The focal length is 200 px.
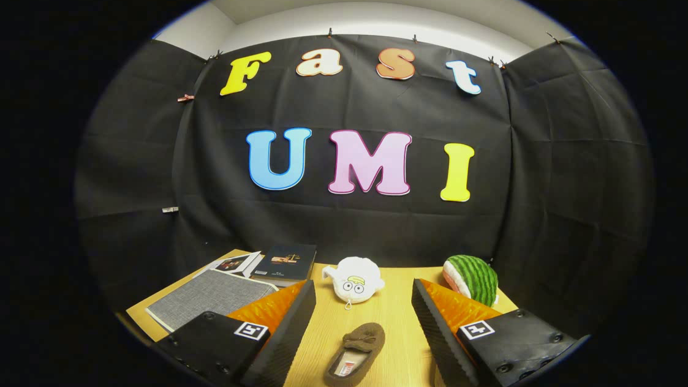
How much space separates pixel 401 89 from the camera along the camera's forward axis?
32.19 inches

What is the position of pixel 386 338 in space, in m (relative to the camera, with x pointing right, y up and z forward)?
(0.088, -0.401, 0.354)

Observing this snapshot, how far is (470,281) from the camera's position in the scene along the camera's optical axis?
422 millimetres

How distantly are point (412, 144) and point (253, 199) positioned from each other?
0.805m

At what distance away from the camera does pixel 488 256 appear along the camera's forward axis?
856mm

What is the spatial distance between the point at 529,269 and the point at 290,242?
1.194 meters

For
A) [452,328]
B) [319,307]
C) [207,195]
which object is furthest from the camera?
[207,195]

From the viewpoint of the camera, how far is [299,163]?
889mm

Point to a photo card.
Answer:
(234, 263)

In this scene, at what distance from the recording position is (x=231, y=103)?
0.882 meters

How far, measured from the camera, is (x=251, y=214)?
92.2 centimetres

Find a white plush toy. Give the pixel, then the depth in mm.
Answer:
(355, 280), 528 mm

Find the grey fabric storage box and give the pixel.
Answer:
[212, 300]

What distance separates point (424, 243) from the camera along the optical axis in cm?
88.0

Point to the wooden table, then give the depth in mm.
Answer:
(394, 315), 451 mm

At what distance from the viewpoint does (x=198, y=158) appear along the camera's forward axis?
0.915 m

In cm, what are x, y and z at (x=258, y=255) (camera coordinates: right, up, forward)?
(-31.5, -25.2, 65.2)

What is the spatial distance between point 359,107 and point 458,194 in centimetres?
66.0

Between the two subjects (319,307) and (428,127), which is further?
(428,127)

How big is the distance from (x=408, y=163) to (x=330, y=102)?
1.591 ft

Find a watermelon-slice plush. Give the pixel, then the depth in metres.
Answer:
(473, 278), 0.427 metres

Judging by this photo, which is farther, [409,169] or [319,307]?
[409,169]

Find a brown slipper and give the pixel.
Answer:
(356, 356)
